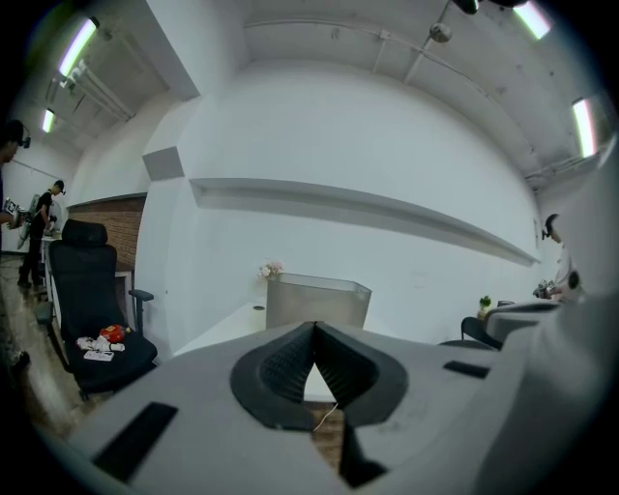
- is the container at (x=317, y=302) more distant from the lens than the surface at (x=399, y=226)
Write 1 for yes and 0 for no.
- 0
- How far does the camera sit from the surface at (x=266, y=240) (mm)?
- 873 mm
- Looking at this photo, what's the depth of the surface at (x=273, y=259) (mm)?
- 867 mm
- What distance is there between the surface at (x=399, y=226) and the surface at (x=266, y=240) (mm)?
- 882 mm
